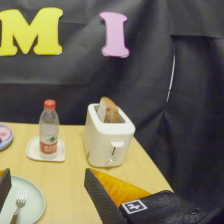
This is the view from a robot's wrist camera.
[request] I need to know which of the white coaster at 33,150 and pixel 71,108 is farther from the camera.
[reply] Pixel 71,108 is deeper.
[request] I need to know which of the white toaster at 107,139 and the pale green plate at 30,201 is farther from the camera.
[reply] The white toaster is deeper.
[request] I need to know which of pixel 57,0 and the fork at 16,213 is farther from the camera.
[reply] Pixel 57,0 is deeper.
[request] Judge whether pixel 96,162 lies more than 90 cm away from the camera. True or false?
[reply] False
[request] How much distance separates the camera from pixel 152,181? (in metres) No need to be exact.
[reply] The depth is 0.45 m.
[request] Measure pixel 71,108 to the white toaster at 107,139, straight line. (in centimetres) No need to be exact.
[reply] Around 44 cm, point to point.
